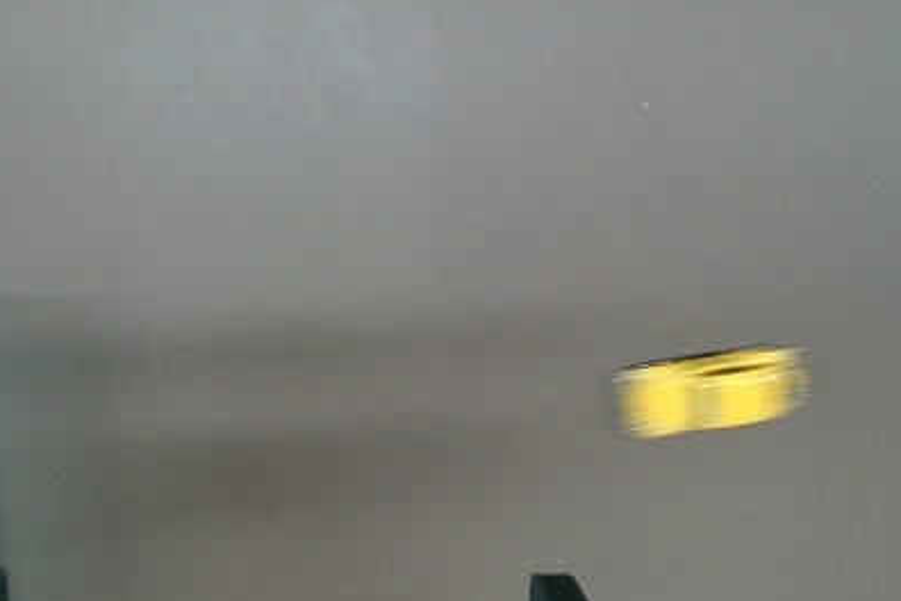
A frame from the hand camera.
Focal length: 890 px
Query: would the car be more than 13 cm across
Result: no
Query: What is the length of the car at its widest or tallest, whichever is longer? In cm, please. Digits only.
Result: 12.8
